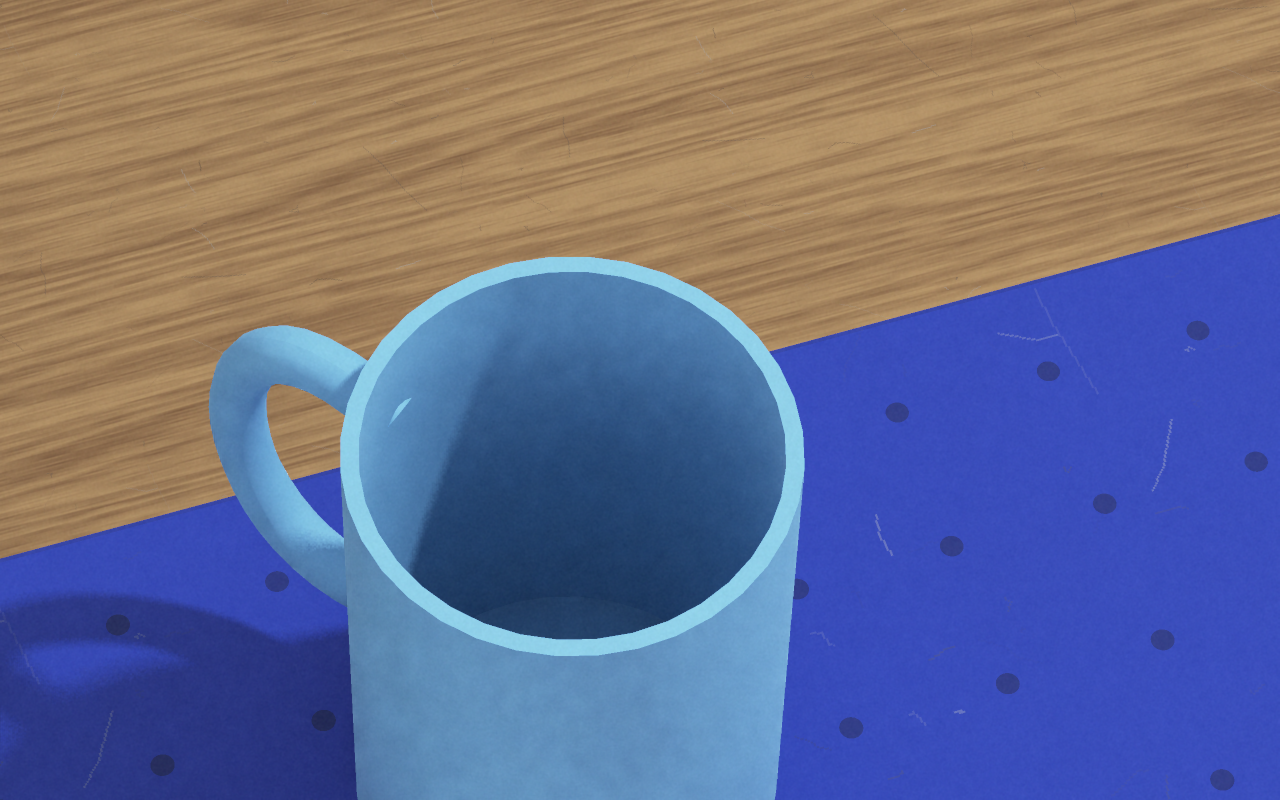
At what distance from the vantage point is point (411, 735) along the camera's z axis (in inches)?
37.19

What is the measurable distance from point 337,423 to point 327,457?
0.015 m

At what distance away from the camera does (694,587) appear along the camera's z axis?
101.1 centimetres

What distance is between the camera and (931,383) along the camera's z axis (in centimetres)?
106.1

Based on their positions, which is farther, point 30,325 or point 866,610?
point 30,325

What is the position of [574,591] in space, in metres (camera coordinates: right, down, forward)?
(-0.012, 0.035, 1.029)

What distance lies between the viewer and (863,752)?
102.0cm

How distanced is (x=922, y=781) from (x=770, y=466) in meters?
0.099

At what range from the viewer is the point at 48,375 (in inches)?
82.59

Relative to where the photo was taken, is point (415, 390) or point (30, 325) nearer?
point (415, 390)

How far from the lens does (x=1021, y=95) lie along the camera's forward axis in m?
2.172

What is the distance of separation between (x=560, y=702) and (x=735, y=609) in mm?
32

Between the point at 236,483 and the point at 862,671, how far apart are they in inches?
4.82

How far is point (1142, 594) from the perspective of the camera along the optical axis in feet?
3.405

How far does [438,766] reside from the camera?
946mm

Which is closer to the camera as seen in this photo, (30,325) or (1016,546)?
(1016,546)

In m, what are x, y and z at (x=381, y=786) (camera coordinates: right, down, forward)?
(-0.045, 0.067, 0.977)

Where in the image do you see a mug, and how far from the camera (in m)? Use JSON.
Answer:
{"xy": [545, 522], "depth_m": 1.007}
